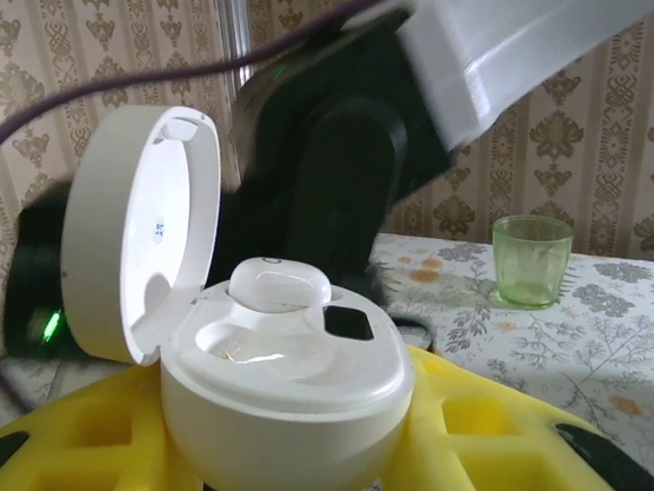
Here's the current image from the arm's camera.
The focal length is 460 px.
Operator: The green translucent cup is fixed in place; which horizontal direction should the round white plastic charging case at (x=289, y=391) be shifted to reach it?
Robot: right
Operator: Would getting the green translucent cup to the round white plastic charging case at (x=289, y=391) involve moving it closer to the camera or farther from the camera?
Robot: closer
